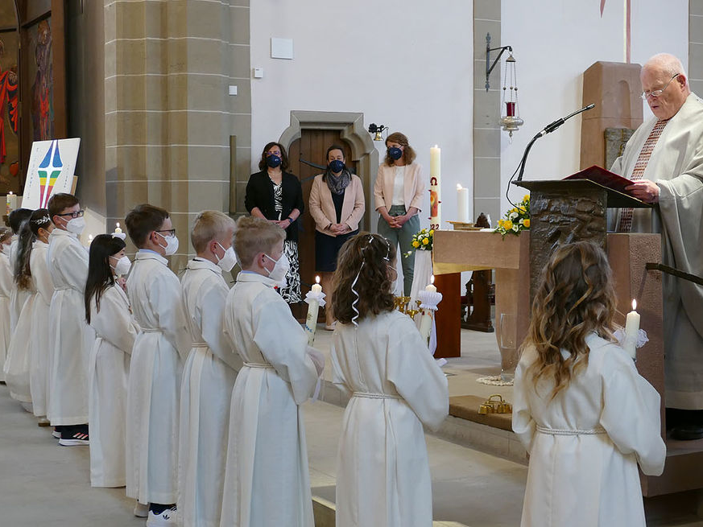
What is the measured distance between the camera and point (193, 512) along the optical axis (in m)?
4.19

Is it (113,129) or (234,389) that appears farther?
(113,129)

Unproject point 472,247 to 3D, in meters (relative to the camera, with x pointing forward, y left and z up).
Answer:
(6.80, -0.81, 0.11)

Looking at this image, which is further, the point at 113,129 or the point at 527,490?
the point at 113,129

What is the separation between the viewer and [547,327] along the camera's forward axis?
2857 mm

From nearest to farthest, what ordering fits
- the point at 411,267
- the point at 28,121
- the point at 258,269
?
the point at 258,269, the point at 411,267, the point at 28,121

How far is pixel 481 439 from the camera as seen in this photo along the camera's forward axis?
18.1 feet

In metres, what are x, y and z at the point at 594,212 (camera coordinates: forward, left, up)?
(4.04, -0.97, 0.21)

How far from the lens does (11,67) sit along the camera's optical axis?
1339cm

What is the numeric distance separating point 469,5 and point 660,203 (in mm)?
7380

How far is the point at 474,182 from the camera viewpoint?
1129 centimetres

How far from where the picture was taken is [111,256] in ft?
18.5

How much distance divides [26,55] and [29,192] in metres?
2.56

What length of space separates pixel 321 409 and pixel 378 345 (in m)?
3.55

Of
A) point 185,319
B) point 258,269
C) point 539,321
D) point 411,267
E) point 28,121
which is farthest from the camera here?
point 28,121

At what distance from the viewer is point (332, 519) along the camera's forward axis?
440 cm

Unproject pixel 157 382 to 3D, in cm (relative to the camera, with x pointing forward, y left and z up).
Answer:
(476, 90, -55)

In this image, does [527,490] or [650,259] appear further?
[650,259]

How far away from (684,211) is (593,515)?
1.82 metres

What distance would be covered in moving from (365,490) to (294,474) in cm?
48

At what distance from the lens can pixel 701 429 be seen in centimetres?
440

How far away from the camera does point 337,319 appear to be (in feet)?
11.1

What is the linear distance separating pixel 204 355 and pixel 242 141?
6.19 m
